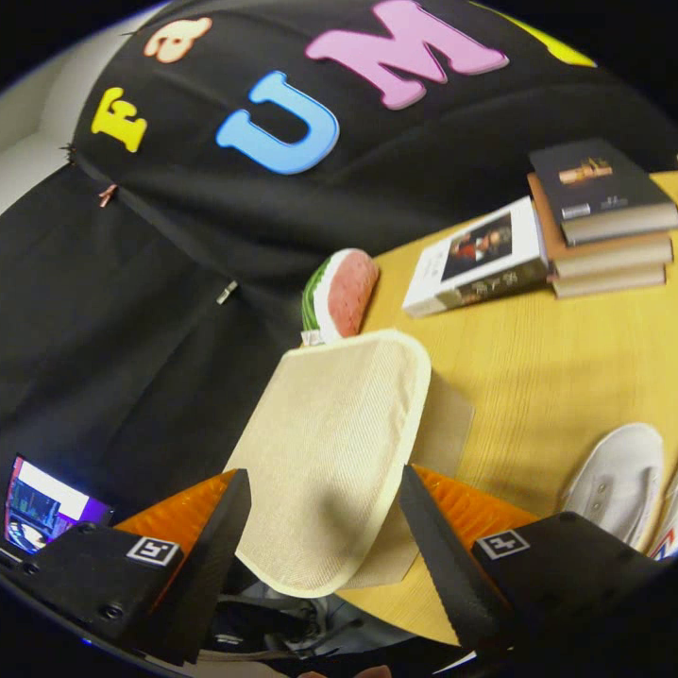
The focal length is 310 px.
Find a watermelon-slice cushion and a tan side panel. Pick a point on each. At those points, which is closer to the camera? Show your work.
Watermelon-slice cushion: pixel (342, 293), depth ≈ 62.0 cm
Tan side panel: pixel (446, 422), depth ≈ 28.2 cm
Depths: 28.2 < 62.0
Closer: tan side panel
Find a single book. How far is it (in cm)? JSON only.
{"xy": [477, 257], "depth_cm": 41.1}
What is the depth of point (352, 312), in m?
0.63
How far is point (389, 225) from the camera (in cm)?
76.0
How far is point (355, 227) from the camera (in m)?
0.81
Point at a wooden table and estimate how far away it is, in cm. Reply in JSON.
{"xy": [565, 365], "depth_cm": 27.0}
